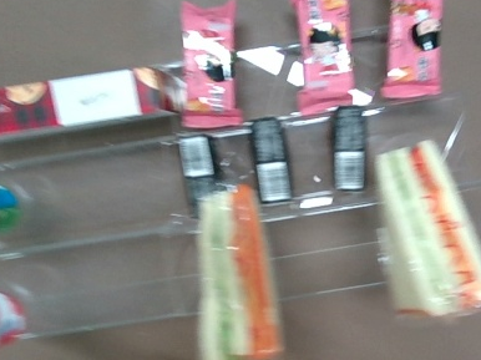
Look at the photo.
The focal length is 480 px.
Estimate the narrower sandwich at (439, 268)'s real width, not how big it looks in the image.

Maybe 6.4 centimetres.

